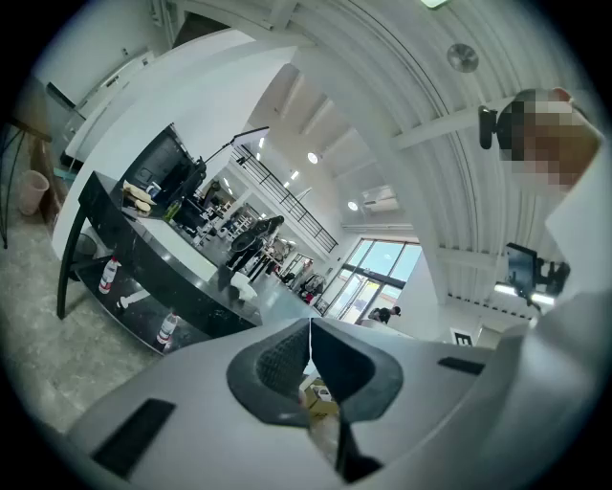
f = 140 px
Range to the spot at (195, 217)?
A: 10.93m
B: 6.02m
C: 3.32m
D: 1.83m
D
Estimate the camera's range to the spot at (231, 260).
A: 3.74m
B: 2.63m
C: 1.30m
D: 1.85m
B
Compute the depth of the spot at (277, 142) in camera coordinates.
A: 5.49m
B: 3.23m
A
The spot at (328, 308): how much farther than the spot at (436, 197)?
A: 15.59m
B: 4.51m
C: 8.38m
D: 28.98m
B
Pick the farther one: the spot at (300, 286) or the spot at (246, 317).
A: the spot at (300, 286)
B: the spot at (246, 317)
A
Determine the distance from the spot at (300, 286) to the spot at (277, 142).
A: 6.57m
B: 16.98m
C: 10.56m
A
